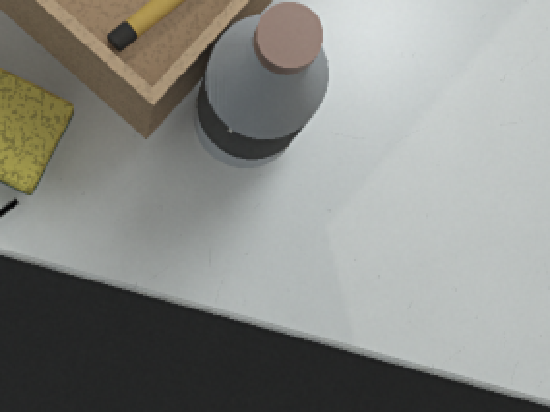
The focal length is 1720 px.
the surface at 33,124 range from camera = 95 cm
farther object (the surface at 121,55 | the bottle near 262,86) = the surface at 121,55
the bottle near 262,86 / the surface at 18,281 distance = 86 cm
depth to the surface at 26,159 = 94 cm
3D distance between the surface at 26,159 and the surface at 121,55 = 9 cm
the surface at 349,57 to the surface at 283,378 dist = 70 cm
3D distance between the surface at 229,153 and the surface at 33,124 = 11 cm
